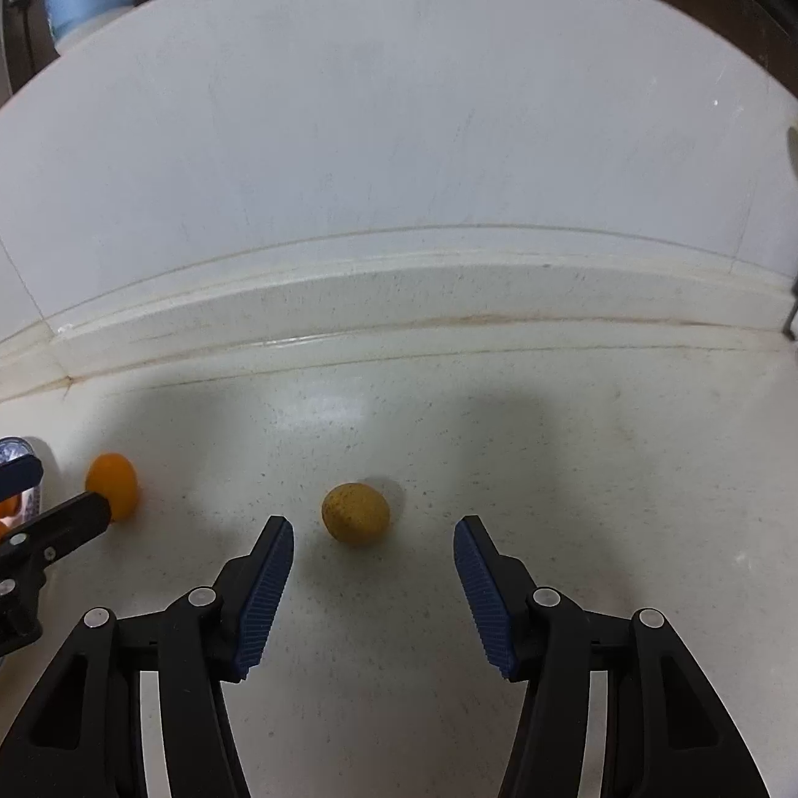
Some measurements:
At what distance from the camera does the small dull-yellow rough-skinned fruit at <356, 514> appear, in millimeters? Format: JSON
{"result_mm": 139}

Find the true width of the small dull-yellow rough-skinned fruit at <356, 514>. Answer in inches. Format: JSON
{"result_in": 1.1}

